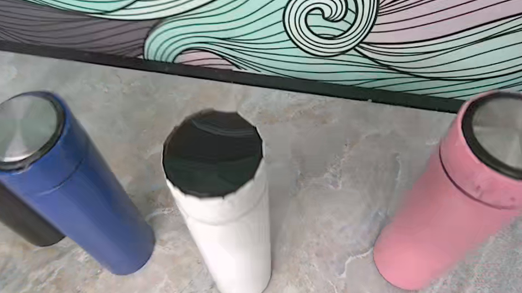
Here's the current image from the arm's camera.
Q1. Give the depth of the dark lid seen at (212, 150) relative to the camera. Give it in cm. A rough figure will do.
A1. 22 centimeters

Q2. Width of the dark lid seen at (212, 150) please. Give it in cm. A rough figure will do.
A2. 6 centimeters

